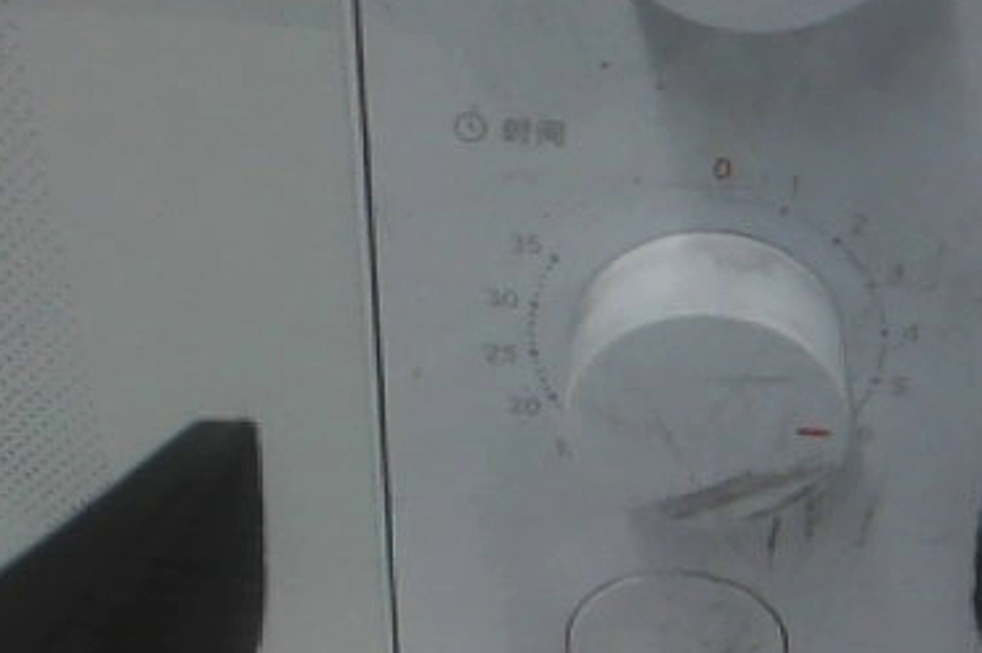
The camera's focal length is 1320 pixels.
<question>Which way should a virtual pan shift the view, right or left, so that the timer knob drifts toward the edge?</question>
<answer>Left</answer>
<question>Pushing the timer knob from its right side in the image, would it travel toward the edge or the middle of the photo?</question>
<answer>The middle</answer>
